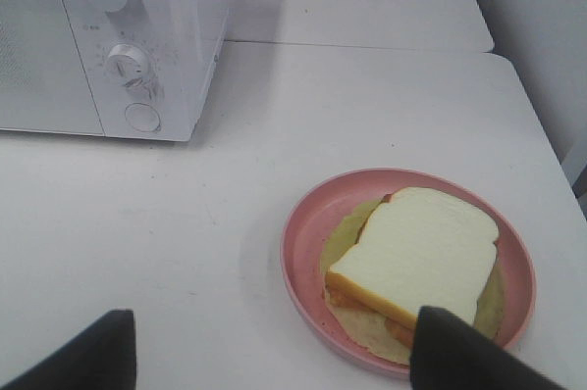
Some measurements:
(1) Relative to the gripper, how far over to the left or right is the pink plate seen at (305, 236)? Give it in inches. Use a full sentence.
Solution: The lateral shift required before the jaws line up with the pink plate seen at (305, 236) is 1.4 inches right.
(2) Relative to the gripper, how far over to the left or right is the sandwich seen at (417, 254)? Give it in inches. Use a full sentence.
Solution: The lateral shift required before the jaws line up with the sandwich seen at (417, 254) is 4.6 inches right.
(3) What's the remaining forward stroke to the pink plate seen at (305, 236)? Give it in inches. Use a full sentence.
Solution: Counting only the direction the gripper points, the pink plate seen at (305, 236) is ahead of the jaw tips by 12.2 inches.
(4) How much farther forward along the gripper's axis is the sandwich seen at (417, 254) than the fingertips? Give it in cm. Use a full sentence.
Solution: The axial distance from the jaws to the sandwich seen at (417, 254) is 24.4 centimetres.
